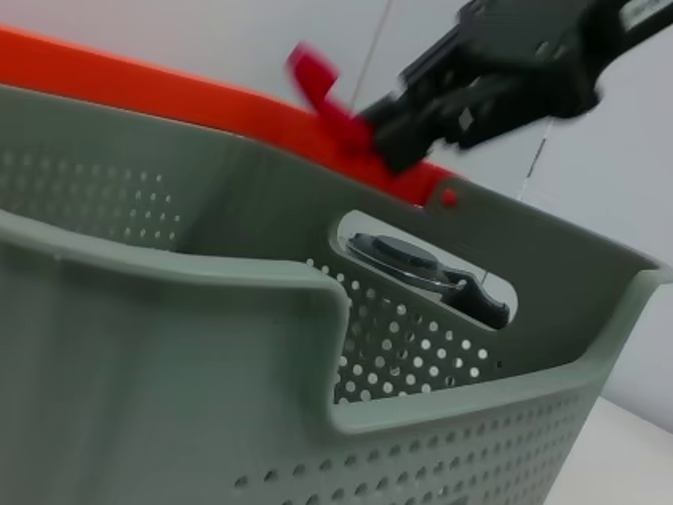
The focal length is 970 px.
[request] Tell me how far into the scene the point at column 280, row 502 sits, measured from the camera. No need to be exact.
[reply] 22 centimeters from the camera.
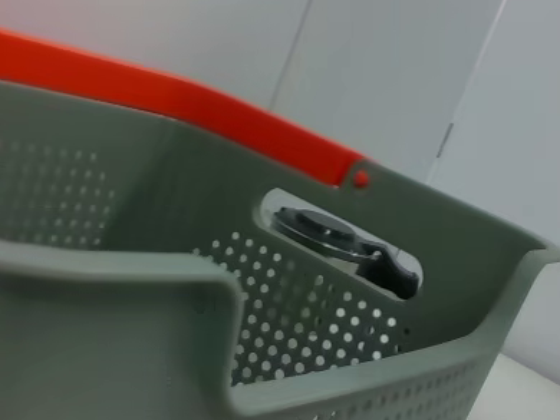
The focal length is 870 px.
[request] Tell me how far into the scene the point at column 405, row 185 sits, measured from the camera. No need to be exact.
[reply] 46 centimeters from the camera.
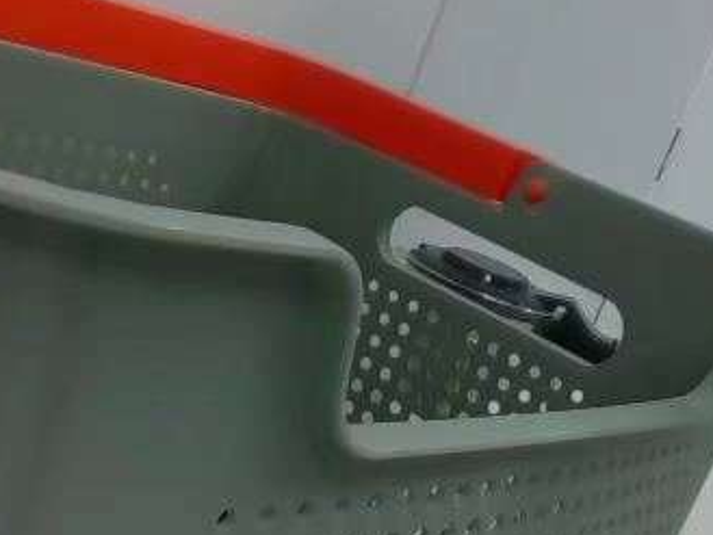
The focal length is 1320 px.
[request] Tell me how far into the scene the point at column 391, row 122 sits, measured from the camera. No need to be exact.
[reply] 54 centimeters from the camera.
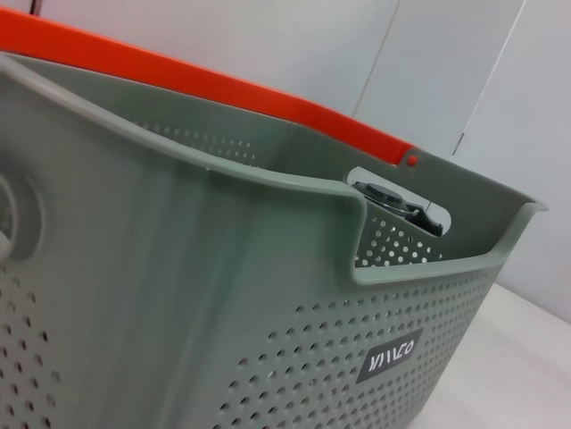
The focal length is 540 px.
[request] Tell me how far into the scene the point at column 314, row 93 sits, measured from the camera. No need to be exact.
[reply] 59 centimeters from the camera.
